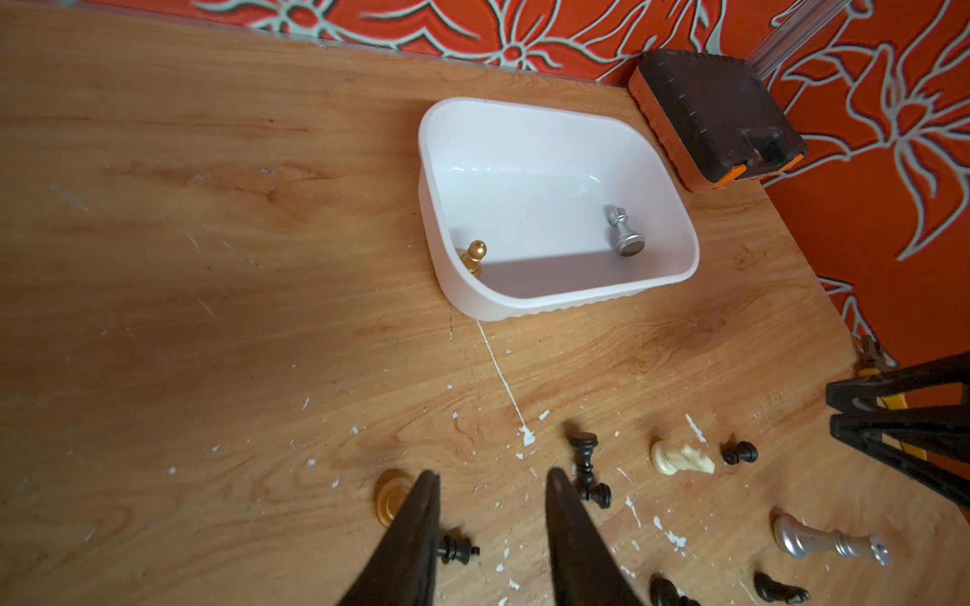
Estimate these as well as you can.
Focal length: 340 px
- Which direction, right or left as seen in the image, should the small black pawn at (742, 453) be nudged to get it farther from the gold pawn at (473, 255)?
= right
- If the gold pawn at (473, 255) is struck on the side facing toward the small black pawn at (742, 453), which way does it get knocked from the camera's view, right or left?
= left
- If the photo were read like a map with north at the top, which of the small black pawn at (742, 453) or the gold pawn at (473, 255) would be further north?
= the gold pawn
